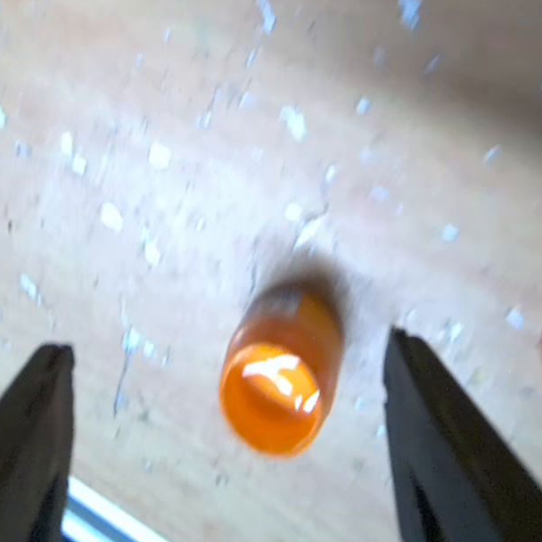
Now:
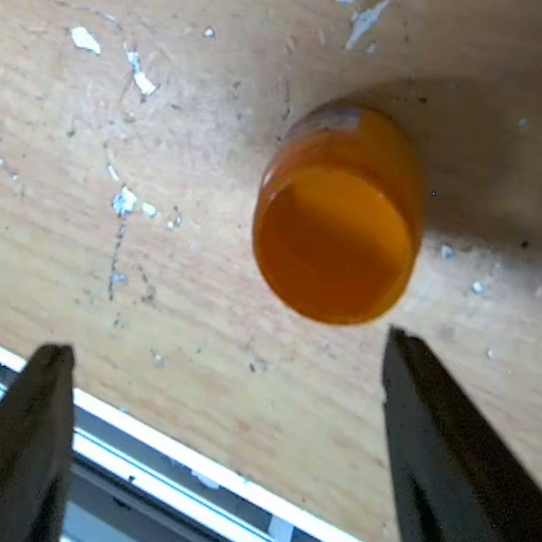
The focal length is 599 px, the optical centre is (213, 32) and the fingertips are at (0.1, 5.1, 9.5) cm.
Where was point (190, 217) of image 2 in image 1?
[179, 357]
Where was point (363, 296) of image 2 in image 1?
[288, 438]
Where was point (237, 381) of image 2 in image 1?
[206, 489]
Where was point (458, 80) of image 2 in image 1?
[370, 280]
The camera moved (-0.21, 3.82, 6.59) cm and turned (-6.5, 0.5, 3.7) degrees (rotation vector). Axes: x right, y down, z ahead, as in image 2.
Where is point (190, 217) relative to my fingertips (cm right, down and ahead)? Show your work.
In image 1: (179, 357)
Lens distortion: small, but non-square pixels can throw off triangulation
Estimated depth ≈ 15.5 cm
Right of the camera ≈ -0.6 cm
Down from the camera ≈ 4.5 cm
Offset = (right, down, depth) - fingertips = (-0.6, 4.5, 15.5) - (0.1, 5.1, 9.5) = (-0.7, -0.6, 6.0) cm
Between the fingers? no
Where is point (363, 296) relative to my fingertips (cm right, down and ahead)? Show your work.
In image 1: (288, 438)
Lens distortion: small
With the camera's turn undone = (288, 438) rotated by (6.5, -0.5, -3.7) degrees = (300, 340)
Shift in x = 300 - 363 = -63 px
Pixels from centre = 300 - 213 = 87 px
Depth = (focal length * move right - pixels from centre * move ahead) / shift = (599 * (-0.21) - 87 * 6.59) / (-63) = (-125.79 - 573.33) / (-63) = -699.12 / (-63) = 11.1 cm
Right of the camera ≈ 2.8 cm
Down from the camera ≈ 4.6 cm
Offset = (right, down, depth) - fingertips = (2.8, 4.6, 11.1) - (0.1, 5.1, 9.5) = (2.7, -0.5, 1.6) cm
Between the fingers? no
